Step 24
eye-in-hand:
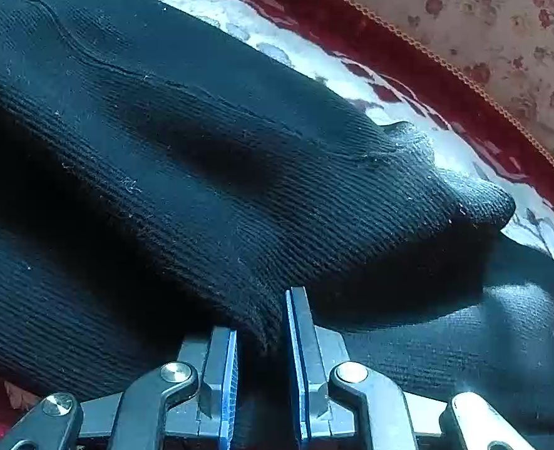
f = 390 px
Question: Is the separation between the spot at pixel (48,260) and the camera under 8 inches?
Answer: yes

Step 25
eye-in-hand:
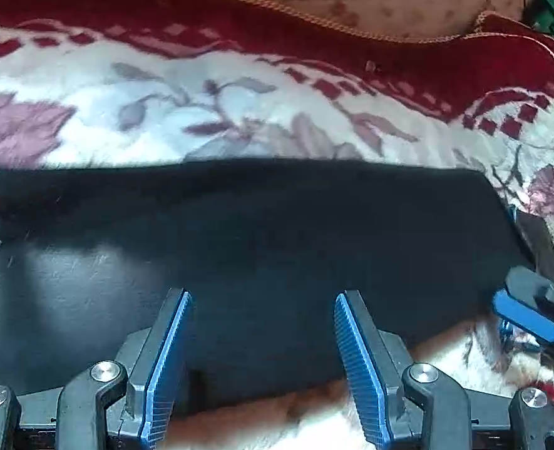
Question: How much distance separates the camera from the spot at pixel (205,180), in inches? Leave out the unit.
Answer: 7.1

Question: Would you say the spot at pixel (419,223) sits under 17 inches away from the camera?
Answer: yes

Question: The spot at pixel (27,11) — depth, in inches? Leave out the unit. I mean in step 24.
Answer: 3.9

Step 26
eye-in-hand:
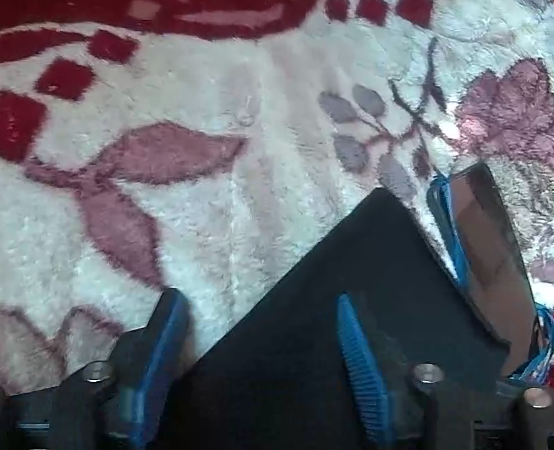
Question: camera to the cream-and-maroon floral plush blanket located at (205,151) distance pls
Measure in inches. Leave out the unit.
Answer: 5.8

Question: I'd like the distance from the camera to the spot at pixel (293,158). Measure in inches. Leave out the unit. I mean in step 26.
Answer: 6.6

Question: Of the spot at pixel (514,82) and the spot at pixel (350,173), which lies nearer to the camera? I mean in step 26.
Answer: spot at pixel (350,173)

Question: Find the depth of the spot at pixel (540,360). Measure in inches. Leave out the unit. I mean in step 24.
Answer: 5.5

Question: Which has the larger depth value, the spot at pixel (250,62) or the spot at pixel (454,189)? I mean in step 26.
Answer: spot at pixel (454,189)

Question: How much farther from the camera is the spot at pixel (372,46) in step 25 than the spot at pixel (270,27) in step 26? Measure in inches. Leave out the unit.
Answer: 8.9

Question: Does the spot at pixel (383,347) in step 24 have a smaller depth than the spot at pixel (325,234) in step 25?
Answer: yes

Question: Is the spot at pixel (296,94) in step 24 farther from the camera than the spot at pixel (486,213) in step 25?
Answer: no

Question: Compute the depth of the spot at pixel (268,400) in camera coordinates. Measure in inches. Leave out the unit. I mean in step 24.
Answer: 4.3

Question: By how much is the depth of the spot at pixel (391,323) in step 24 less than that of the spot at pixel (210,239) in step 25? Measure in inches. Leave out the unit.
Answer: 1.3

